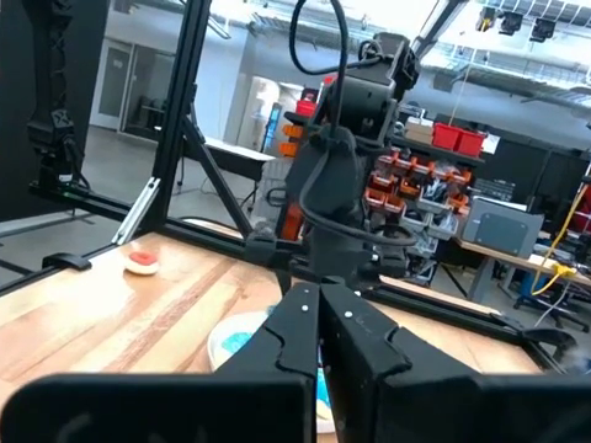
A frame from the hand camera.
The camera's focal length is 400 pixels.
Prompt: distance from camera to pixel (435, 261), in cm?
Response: 227.5 cm.

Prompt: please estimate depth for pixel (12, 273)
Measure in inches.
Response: 81.1 in.

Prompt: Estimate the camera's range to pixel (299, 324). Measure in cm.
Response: 7.4 cm.

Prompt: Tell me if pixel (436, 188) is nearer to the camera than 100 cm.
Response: No.

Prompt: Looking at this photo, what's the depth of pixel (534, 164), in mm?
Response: 3692 mm.

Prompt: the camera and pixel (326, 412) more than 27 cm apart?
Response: Yes.

